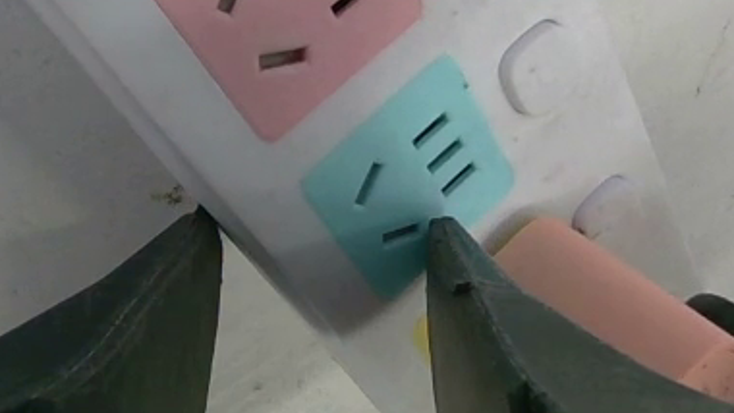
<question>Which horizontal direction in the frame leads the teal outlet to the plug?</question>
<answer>Right.</answer>
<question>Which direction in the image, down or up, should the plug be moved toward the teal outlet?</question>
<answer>Up.</answer>
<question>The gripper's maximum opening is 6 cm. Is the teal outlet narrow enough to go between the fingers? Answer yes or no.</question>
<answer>Yes.</answer>
